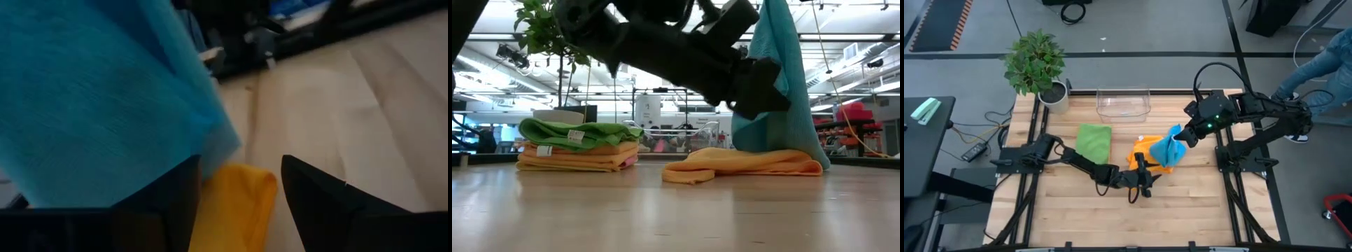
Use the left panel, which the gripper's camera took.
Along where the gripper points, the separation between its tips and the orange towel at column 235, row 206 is 2.2 in.
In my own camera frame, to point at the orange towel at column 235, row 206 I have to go down.
